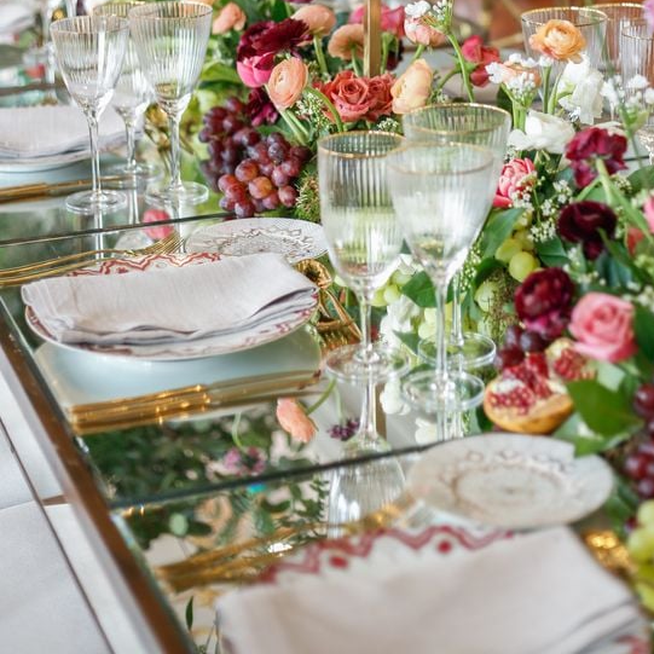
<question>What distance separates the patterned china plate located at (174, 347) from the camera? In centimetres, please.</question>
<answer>Roughly 197.1 centimetres from the viewpoint.</answer>
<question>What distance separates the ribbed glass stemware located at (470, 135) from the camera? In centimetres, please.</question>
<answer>Roughly 194.5 centimetres from the viewpoint.</answer>
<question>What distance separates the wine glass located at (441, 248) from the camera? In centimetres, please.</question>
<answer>Roughly 183.7 centimetres from the viewpoint.</answer>
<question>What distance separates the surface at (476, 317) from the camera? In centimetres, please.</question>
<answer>Roughly 204.0 centimetres from the viewpoint.</answer>
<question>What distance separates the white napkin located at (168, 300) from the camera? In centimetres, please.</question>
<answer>Roughly 204.5 centimetres from the viewpoint.</answer>
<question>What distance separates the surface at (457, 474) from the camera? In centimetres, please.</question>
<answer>Roughly 173.5 centimetres from the viewpoint.</answer>
